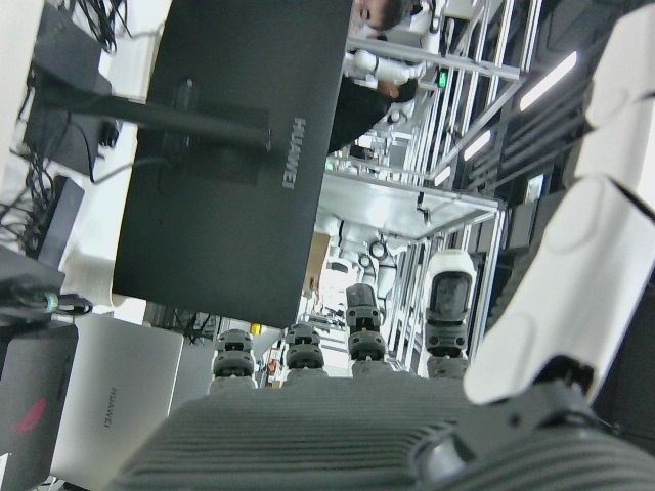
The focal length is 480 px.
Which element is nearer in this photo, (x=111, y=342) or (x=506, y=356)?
(x=506, y=356)

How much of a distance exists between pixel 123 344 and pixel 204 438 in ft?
2.414

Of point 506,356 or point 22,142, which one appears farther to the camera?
point 22,142

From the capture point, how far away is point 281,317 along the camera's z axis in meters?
0.668

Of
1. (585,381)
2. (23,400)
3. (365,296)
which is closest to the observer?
(585,381)

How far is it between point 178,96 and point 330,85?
0.217 metres

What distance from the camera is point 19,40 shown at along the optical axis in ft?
1.633

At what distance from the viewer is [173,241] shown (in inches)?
27.38

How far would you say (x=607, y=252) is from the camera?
0.078 m

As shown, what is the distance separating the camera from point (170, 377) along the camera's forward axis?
2.483 feet

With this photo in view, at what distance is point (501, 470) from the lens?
0.257ft

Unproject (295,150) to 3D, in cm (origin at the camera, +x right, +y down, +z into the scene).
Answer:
(-4.8, -14.0, 67.7)

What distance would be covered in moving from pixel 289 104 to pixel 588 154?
631 mm

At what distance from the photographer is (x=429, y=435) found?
0.303 ft

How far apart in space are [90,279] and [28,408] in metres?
0.242

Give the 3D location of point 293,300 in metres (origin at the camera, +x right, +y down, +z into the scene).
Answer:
(-0.051, 0.073, 0.674)

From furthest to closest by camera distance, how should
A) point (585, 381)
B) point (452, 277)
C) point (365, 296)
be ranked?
point (365, 296)
point (452, 277)
point (585, 381)

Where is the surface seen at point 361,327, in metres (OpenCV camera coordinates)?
(0.018, 0.044, 0.264)

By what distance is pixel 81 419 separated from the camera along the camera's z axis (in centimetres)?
76.4

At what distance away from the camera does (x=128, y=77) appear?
0.859 m

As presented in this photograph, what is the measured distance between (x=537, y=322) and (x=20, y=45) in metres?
0.599

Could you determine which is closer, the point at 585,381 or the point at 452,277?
the point at 585,381

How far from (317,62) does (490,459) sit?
26.54 inches
